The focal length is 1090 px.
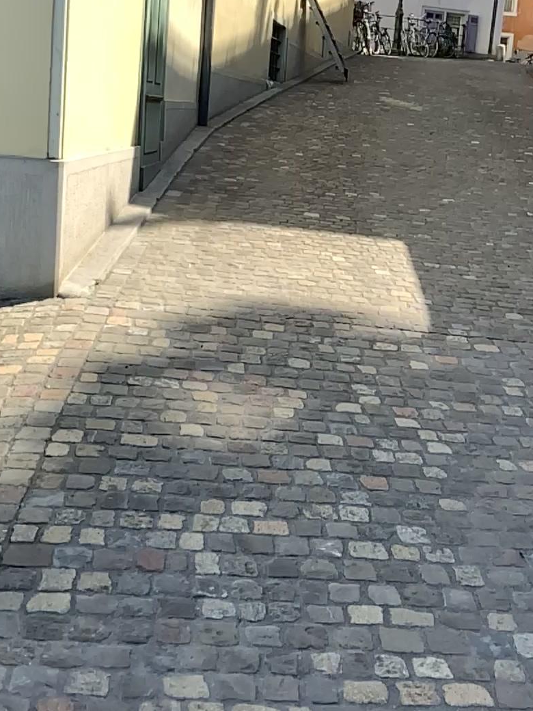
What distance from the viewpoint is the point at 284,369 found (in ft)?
14.4

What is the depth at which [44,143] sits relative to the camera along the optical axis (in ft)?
15.9

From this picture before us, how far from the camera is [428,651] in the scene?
104 inches

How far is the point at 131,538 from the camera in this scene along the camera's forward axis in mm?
3027

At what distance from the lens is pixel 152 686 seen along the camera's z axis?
2441 millimetres

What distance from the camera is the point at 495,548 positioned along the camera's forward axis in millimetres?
3154

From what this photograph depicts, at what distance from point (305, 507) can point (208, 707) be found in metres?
0.98

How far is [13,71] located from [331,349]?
6.03ft

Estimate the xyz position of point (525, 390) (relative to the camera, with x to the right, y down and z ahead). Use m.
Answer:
(1.06, 0.14, 4.43)

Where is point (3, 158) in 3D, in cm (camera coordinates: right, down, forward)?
(-116, -87, 484)

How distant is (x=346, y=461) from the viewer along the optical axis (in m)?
3.63

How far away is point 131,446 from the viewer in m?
3.59

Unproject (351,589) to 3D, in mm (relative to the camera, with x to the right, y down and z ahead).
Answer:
(224, 612, 2886)

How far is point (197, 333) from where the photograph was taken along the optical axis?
4.68 meters
